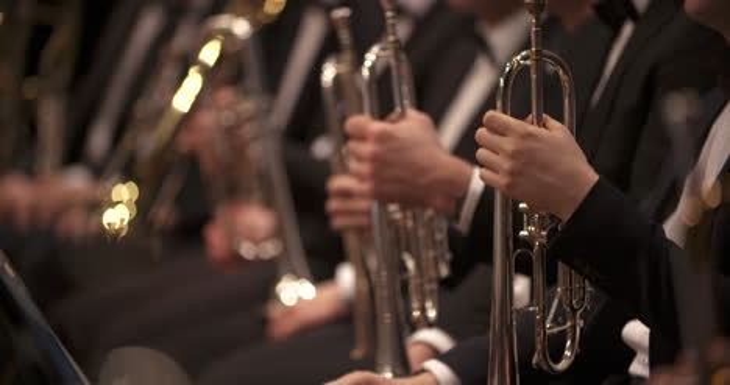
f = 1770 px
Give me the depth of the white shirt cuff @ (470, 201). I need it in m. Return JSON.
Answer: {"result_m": 1.89}
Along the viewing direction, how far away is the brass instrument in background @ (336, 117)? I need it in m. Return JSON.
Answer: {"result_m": 2.12}
